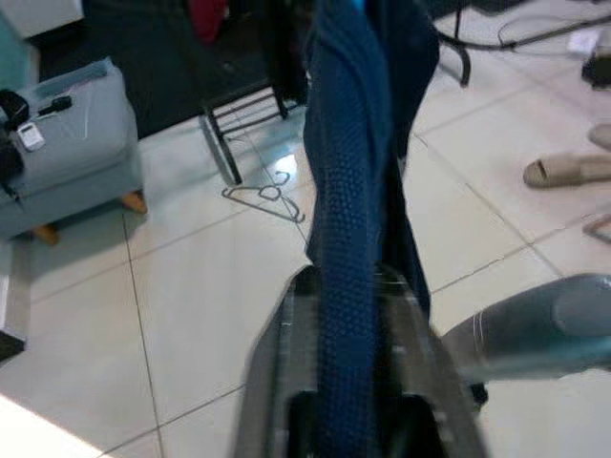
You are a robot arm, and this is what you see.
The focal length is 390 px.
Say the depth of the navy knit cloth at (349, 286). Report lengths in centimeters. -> It's about 6.9cm away.
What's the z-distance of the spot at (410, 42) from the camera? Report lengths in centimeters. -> 12.8cm, roughly.
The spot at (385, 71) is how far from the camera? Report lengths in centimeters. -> 9.6cm.
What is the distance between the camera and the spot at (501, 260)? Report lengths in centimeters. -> Maybe 105.9cm.
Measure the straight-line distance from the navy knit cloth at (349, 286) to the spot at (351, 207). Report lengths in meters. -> approx 0.016m
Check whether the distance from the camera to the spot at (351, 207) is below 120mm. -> yes
